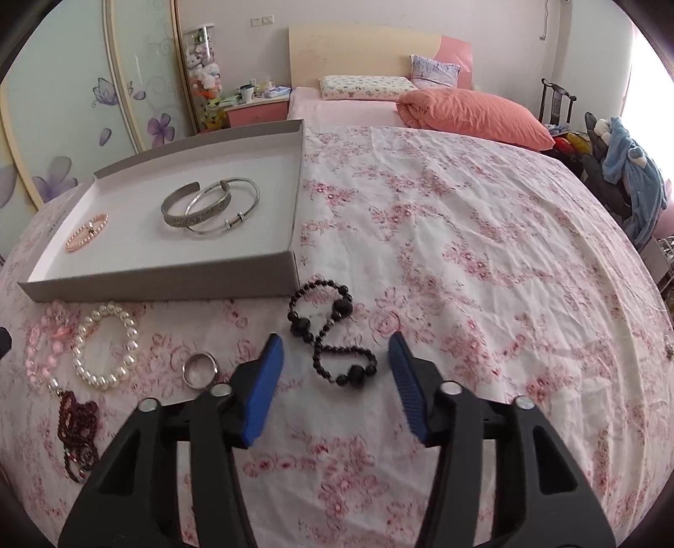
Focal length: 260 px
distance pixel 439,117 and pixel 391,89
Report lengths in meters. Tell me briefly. Estimated: 0.77 m.
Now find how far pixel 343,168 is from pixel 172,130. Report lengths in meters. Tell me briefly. 1.92 m
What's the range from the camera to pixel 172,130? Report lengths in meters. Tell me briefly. Somewhere near 1.40 m.
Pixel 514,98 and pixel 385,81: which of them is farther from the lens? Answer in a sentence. Pixel 514,98 is further.
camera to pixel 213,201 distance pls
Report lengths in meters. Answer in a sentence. Pixel 213,201 sits about 0.20 m away.
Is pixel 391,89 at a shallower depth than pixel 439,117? no
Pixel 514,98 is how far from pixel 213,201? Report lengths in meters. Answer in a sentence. They're about 2.86 m apart.
